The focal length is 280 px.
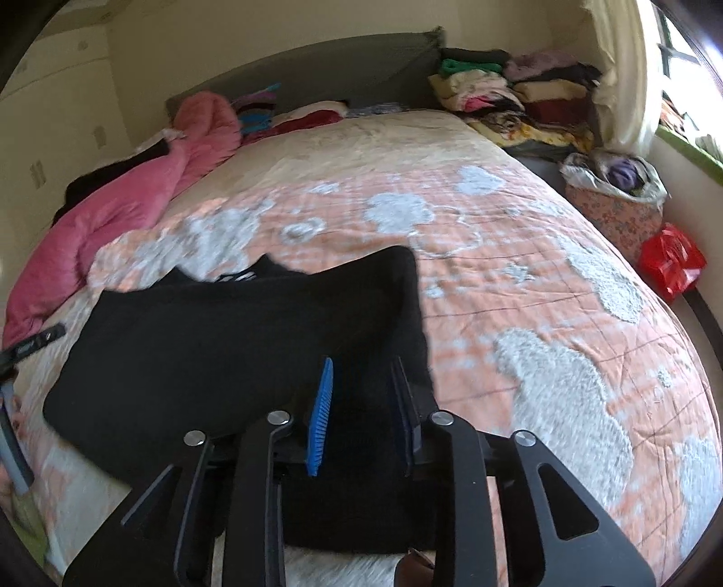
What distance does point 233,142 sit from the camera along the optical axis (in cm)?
118.9

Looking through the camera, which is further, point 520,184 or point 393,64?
point 393,64

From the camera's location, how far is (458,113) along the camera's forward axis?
1.173 meters

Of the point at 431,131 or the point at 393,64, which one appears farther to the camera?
the point at 393,64

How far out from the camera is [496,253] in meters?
0.265

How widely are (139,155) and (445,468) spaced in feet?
3.581

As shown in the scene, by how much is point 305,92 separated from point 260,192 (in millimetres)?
1402

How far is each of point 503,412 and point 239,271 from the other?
0.308 meters

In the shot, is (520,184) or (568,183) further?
(568,183)

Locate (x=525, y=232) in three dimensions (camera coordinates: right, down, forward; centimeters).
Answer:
(20.0, -7.7, 28.5)

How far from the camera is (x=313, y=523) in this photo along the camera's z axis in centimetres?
10.3

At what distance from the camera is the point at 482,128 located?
1.076m

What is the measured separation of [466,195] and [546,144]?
1.174 m

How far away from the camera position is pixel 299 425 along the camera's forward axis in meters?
0.080

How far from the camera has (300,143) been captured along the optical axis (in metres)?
0.991

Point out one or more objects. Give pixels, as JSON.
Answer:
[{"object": "flowered box", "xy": [614, 203]}, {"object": "red bag", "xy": [673, 262]}]

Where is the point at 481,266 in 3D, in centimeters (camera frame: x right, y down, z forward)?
(12.0, -2.9, 25.3)

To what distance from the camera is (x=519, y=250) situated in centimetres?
26.2
